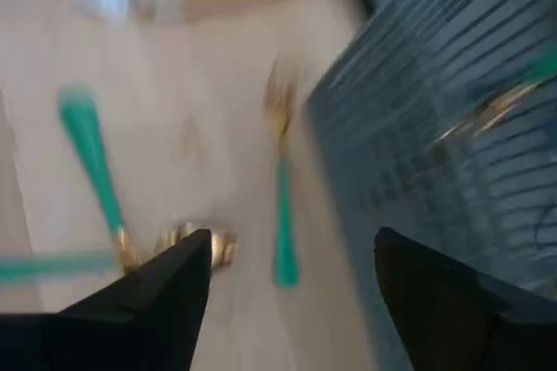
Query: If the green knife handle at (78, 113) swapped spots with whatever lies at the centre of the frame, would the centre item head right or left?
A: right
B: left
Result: B
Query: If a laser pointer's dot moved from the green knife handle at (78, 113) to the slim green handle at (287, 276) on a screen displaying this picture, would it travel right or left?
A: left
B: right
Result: B
